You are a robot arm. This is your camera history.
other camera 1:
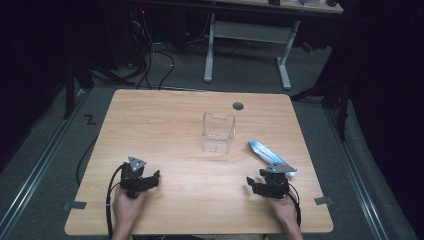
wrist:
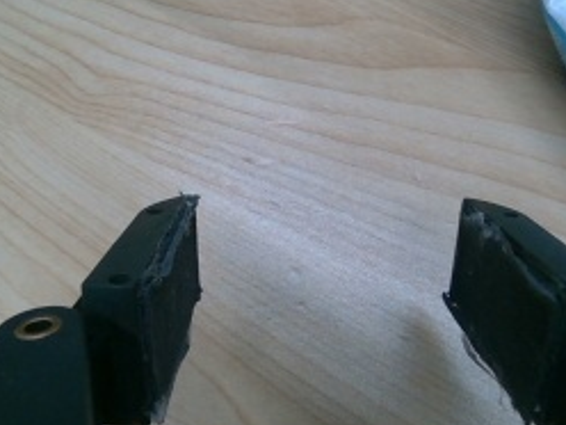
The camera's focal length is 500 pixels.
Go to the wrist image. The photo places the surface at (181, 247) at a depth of 8.7 centimeters.
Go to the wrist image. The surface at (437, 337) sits 11.8 centimeters from the camera.
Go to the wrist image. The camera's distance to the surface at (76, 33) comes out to 17.9 centimeters.
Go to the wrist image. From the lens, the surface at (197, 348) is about 12.0 centimeters away.
